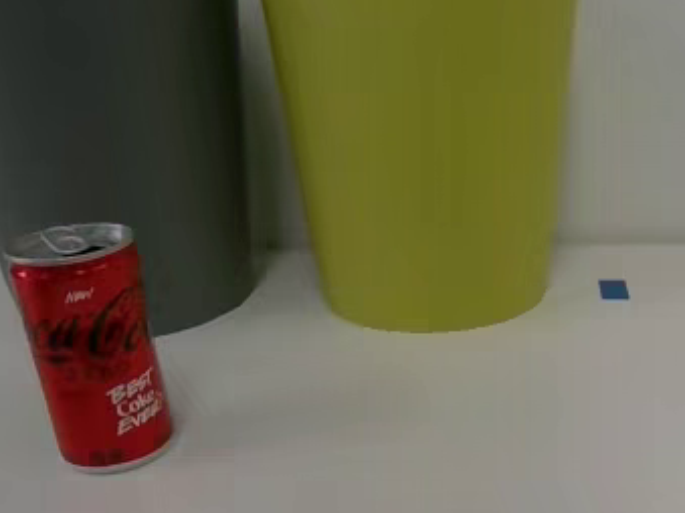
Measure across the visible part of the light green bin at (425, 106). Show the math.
Actual size ≈ 16.2 cm
Opposite edges: (291, 125), (560, 125)
Size in the image = 560 - 291 = 269 px
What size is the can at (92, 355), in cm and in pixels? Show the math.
Actual size ≈ 11.2 cm
Opposite edges: (66, 226), (115, 469)
Size in the image = sqrt((115 - 66)^2 + (469 - 226)^2) = 248 px
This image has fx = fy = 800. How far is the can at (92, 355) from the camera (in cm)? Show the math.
Distance from the camera = focal length * actual size / size in the image = 800 * 11.2 / 248 = 36.1 cm
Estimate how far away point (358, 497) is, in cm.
34.2
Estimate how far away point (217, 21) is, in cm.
46.5
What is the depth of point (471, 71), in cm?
42.4
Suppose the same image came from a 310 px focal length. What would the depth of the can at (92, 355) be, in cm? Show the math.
Distance from the camera = focal length * actual size / size in the image = 310 * 11.2 / 248 = 14.0 cm
